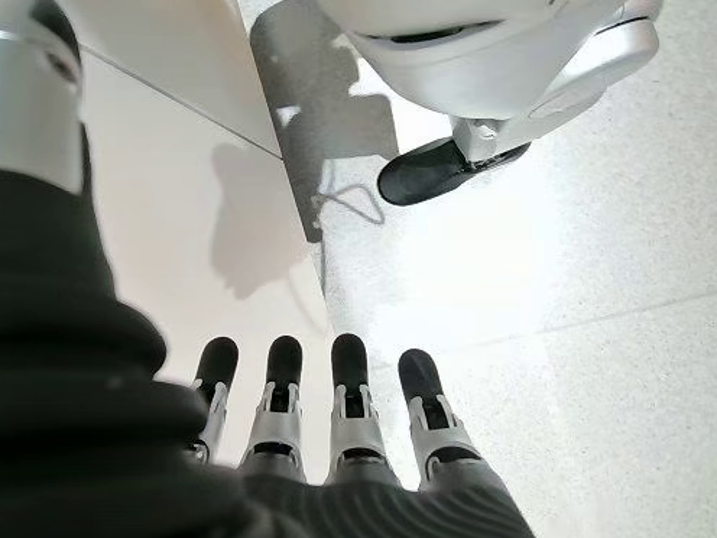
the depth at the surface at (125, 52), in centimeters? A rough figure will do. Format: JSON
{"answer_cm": 21}
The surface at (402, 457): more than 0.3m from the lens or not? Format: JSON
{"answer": true}
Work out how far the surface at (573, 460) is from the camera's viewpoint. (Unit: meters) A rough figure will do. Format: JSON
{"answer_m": 0.60}
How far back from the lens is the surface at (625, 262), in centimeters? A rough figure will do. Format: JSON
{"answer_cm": 56}
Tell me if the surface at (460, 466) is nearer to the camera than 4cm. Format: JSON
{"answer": false}
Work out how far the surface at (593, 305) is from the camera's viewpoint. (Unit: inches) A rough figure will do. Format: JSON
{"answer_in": 23}
